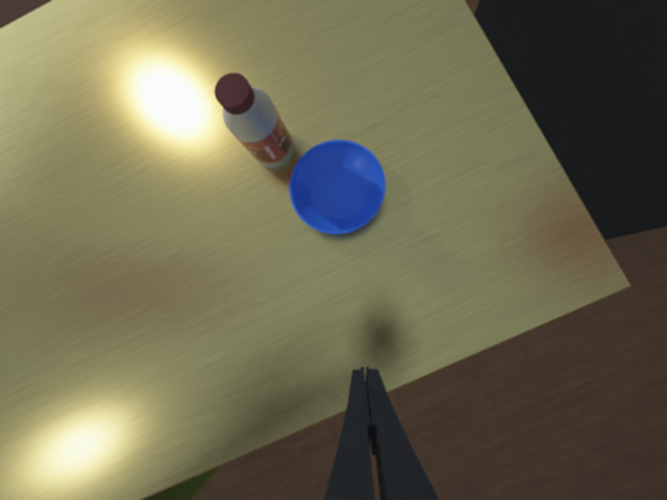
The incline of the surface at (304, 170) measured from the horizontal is 47°.
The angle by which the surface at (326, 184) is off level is 0°.
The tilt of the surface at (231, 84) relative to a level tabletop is 0°.
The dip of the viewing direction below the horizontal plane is 81°.
